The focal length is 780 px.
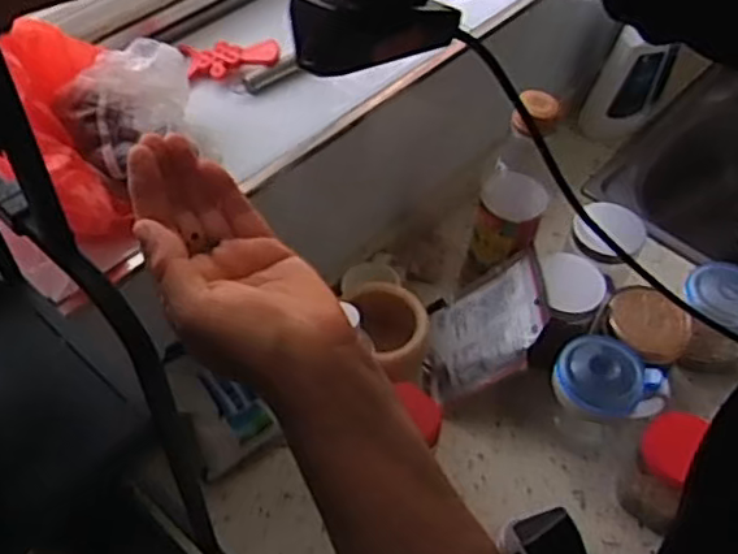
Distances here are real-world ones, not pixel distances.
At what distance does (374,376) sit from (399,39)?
16.0cm

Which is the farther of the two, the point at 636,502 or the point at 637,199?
the point at 637,199

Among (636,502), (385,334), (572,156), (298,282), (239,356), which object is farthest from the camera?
(572,156)

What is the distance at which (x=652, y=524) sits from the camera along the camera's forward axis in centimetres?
74.8

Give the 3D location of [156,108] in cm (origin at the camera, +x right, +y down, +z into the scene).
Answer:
(-17.6, -13.9, 64.3)

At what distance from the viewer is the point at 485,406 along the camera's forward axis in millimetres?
808

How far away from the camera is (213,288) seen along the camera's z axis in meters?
0.372

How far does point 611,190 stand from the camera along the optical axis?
3.301 ft

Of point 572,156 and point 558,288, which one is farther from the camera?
point 572,156

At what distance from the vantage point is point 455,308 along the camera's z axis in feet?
2.767

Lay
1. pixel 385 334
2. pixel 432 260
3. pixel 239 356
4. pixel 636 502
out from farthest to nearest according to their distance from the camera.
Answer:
pixel 432 260
pixel 385 334
pixel 636 502
pixel 239 356

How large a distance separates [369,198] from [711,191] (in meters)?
0.681

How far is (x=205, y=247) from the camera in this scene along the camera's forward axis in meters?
0.406

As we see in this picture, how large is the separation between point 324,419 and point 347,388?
0.019 meters

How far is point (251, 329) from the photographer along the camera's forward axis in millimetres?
358

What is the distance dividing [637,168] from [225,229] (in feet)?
2.478

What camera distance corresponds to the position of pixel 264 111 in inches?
29.73

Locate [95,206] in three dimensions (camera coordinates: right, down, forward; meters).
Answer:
(-0.203, -0.053, 0.578)

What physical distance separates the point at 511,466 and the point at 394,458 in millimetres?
446

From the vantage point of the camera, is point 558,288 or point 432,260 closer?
point 558,288

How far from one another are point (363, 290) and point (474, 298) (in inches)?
5.49

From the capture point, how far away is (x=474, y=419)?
805mm

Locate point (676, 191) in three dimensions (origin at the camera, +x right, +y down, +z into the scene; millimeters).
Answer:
(540, -150, 1367)
